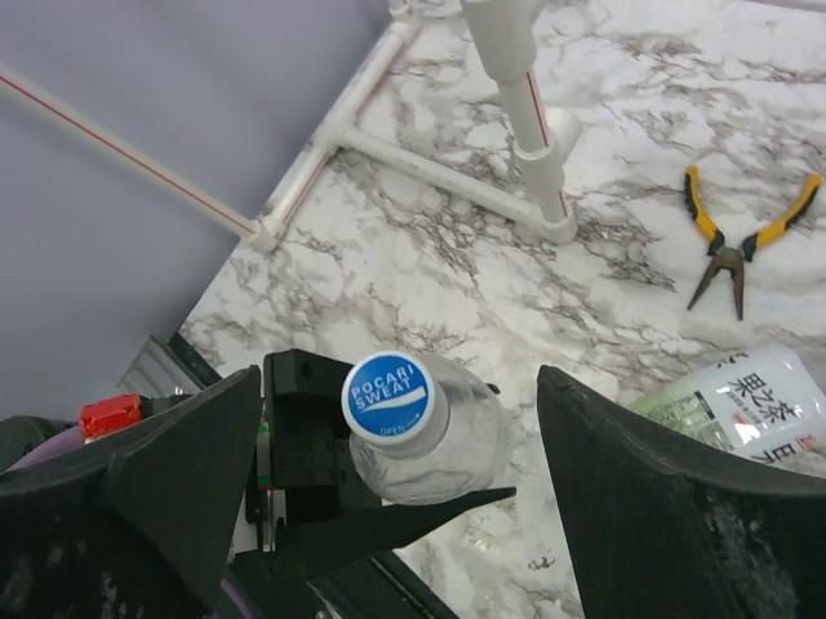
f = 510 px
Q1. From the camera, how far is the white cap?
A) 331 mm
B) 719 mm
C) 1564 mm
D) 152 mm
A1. D)

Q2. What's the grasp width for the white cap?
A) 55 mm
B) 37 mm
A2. B)

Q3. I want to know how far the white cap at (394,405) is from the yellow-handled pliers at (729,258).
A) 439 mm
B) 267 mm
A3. A)

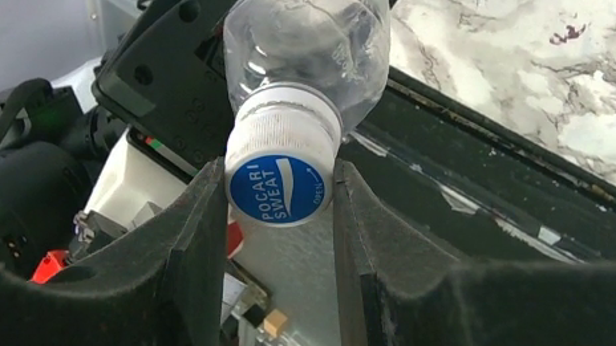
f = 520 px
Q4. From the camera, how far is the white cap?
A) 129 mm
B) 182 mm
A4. A)

